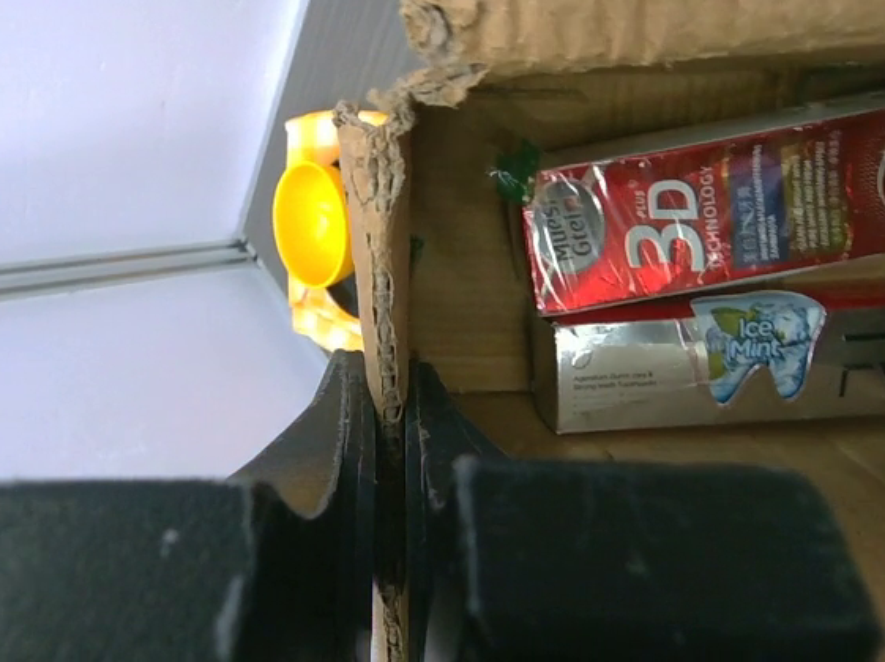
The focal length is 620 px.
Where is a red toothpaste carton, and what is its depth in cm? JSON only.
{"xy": [783, 193], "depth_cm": 21.4}
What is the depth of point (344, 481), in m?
0.073
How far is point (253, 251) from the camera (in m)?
0.786
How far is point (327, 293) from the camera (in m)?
0.612
